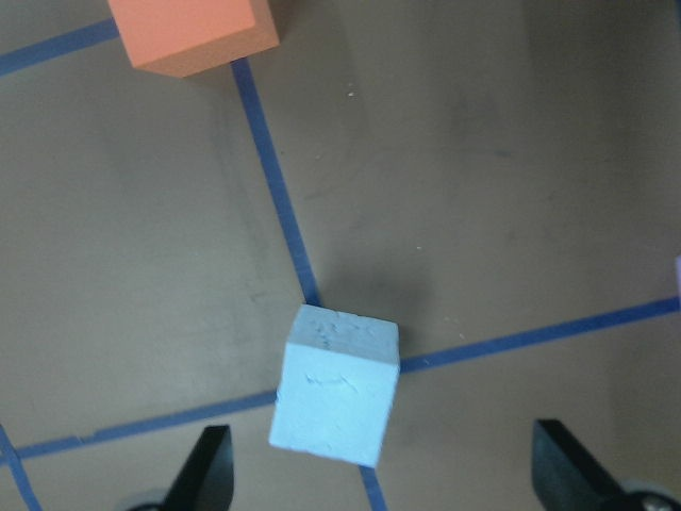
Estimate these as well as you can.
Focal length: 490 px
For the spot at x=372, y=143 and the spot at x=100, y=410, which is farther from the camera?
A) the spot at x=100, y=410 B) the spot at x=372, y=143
A
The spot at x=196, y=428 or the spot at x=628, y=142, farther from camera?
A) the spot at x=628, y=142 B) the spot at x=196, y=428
B
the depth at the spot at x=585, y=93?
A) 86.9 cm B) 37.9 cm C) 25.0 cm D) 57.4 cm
C
